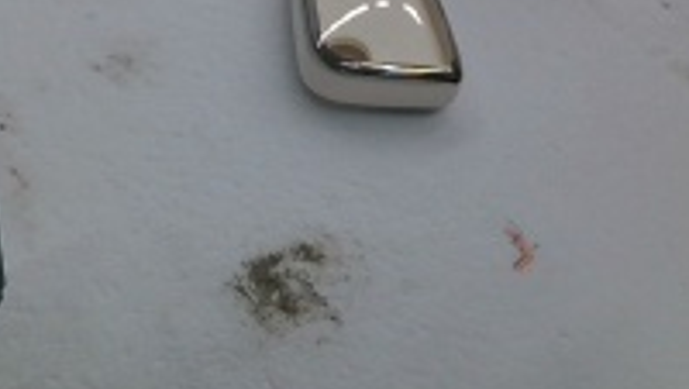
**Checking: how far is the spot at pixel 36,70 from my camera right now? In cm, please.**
18 centimeters

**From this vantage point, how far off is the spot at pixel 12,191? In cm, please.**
16 centimeters

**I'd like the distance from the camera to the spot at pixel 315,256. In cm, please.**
17 centimeters

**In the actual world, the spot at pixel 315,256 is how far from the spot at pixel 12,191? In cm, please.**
7 centimeters

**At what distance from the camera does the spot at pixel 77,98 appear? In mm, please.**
177 millimeters

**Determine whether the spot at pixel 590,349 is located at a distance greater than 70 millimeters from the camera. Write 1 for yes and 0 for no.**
1

